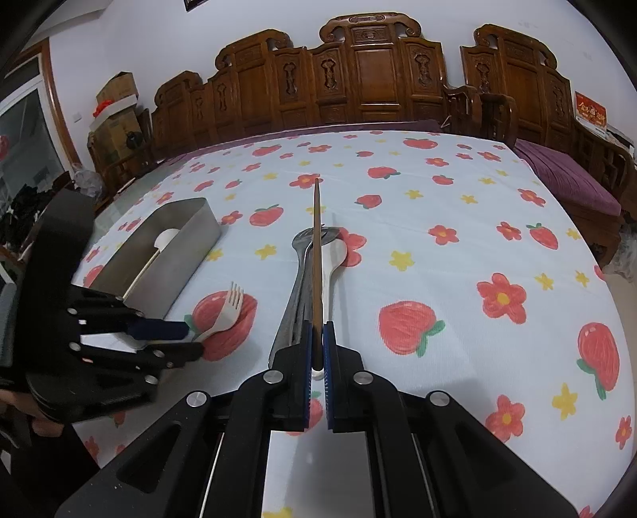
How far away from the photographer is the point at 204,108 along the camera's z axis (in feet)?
4.16

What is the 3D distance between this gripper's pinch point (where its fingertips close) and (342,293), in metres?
0.09

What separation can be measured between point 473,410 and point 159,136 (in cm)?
228.0

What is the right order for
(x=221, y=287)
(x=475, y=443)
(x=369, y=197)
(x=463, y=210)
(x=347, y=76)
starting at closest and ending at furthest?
1. (x=475, y=443)
2. (x=221, y=287)
3. (x=463, y=210)
4. (x=369, y=197)
5. (x=347, y=76)

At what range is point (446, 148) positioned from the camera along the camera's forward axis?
426mm

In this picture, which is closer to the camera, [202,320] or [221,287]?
[202,320]

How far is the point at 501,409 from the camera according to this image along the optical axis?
0.371 feet

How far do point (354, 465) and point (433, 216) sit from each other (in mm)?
269

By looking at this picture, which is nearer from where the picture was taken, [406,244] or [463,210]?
[406,244]

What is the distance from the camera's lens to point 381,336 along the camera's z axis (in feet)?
0.59

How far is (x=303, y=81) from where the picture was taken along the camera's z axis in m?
1.03

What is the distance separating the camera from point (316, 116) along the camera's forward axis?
112.4cm

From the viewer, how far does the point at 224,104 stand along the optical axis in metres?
1.23

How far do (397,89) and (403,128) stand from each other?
0.892 ft

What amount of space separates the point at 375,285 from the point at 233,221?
231 millimetres

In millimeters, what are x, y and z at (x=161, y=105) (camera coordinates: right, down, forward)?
(-1233, -1286, 1318)

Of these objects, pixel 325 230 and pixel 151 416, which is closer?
pixel 151 416

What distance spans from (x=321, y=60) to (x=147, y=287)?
52.80 inches

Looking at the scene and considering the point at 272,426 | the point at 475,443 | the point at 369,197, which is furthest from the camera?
the point at 369,197

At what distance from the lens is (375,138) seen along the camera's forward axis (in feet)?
1.67

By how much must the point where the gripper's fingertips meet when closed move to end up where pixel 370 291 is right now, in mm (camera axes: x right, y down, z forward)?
(45, -17, 81)

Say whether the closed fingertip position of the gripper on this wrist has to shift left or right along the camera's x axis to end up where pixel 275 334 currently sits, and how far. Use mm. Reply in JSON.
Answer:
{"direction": "left", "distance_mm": 36}

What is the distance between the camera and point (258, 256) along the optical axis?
10.75 inches

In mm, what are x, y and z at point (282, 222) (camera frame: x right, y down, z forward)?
(-45, -61, 313)

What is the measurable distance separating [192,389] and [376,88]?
132.3 centimetres

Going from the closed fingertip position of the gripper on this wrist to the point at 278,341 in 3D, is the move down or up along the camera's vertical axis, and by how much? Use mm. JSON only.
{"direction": "down", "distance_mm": 22}

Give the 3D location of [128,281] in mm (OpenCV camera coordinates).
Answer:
(-275, 19, 280)
